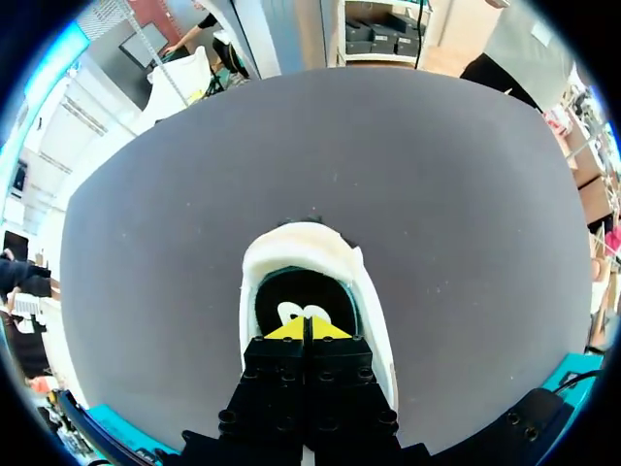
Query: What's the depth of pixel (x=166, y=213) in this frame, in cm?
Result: 23.6 cm
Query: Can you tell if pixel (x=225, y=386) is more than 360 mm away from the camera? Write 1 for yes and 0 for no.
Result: 0
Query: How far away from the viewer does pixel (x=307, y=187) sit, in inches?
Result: 8.6 in
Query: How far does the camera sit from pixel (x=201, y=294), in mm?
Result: 205 mm
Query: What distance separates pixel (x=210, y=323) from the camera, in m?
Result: 0.197 m
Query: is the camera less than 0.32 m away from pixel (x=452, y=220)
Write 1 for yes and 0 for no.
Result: 1
